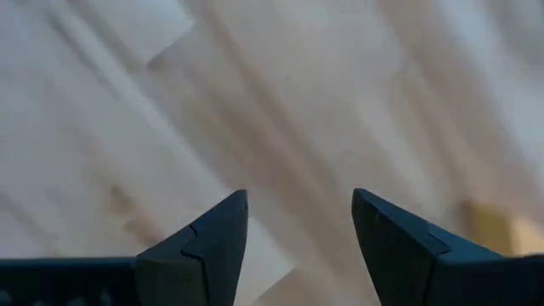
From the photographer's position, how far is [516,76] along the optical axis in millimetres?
172

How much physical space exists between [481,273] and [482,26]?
0.178 metres

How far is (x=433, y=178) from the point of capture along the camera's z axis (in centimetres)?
17.3

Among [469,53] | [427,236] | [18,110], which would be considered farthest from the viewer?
[469,53]

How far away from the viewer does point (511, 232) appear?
0.572ft

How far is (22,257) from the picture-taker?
14.7 cm

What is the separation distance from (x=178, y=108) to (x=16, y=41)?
8.2cm

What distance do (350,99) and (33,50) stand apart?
0.545ft

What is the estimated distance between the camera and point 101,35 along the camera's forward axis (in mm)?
139

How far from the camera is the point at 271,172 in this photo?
15.9 cm

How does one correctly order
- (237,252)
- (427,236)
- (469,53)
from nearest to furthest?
1. (427,236)
2. (237,252)
3. (469,53)

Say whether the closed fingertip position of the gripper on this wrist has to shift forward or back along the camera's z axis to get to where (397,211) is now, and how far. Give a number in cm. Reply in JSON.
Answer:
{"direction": "back", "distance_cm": 2.6}

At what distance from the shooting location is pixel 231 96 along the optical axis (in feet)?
0.495

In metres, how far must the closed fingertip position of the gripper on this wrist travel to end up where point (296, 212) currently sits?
0.057

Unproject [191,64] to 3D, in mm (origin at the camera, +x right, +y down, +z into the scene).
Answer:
(-45, -48, 146)

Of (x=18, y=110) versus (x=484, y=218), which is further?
(x=484, y=218)

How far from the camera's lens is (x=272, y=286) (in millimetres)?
167

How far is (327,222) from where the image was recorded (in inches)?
6.58

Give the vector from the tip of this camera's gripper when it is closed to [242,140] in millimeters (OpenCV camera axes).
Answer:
(-30, -26, 45)

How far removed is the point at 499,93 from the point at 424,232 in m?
0.157

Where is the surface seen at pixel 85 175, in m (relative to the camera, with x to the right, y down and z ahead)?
(-0.102, 0.011, 0.146)

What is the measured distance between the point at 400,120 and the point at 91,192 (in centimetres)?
18.0

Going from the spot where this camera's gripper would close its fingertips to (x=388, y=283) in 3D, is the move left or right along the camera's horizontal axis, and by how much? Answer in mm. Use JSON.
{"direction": "right", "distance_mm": 21}

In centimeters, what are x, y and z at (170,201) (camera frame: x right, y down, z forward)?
(-5.9, 2.6, 15.3)

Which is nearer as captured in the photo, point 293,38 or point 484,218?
point 293,38

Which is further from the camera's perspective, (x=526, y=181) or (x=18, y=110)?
(x=526, y=181)

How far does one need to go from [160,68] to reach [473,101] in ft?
0.609
